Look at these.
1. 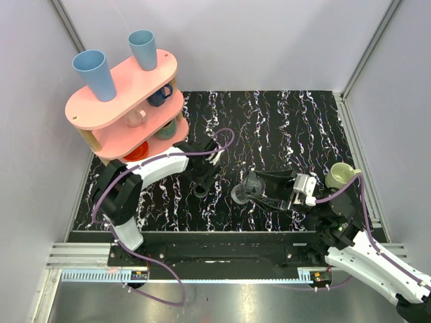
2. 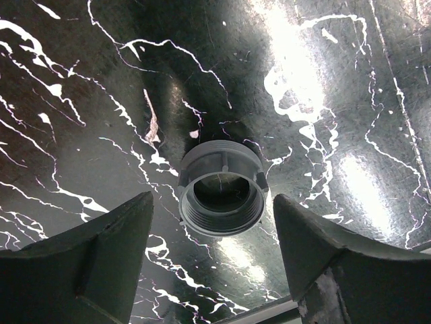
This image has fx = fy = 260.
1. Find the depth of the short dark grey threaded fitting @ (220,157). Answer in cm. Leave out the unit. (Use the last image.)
15.3
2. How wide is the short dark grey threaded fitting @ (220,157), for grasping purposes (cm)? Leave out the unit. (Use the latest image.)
5.3
